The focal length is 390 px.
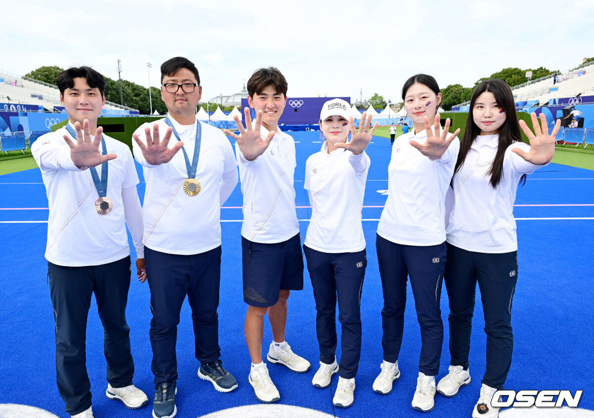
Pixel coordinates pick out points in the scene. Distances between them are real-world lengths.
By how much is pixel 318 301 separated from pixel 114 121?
1603 centimetres

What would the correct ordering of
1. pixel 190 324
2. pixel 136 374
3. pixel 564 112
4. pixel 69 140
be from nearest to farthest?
1. pixel 69 140
2. pixel 136 374
3. pixel 190 324
4. pixel 564 112

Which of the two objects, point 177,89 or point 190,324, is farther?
point 190,324

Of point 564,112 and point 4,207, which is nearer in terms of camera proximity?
point 4,207

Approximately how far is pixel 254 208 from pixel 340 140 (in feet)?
2.76

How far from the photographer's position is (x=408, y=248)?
9.48ft

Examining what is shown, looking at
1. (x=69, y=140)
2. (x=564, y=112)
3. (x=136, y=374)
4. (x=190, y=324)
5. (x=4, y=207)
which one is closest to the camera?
(x=69, y=140)

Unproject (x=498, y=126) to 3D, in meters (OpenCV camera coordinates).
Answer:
(1.45, -0.59, 2.78)

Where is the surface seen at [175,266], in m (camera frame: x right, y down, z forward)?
(-0.89, 0.42, 2.83)

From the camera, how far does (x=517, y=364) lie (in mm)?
3377

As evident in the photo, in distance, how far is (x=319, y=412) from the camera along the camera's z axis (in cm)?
284

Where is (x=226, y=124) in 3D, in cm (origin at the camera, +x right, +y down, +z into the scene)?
(-895, -1068, 4916)

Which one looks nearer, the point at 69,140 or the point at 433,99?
the point at 69,140

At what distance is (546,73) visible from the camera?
251 ft

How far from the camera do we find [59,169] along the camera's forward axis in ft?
8.51

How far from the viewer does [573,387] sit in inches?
120

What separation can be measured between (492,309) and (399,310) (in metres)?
0.67

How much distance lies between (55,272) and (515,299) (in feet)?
15.2

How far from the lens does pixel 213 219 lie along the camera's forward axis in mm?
2881

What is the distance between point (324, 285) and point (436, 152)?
1.31 meters

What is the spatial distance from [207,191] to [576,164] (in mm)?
17697

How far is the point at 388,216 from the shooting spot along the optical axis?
2988 millimetres

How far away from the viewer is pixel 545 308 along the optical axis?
170 inches
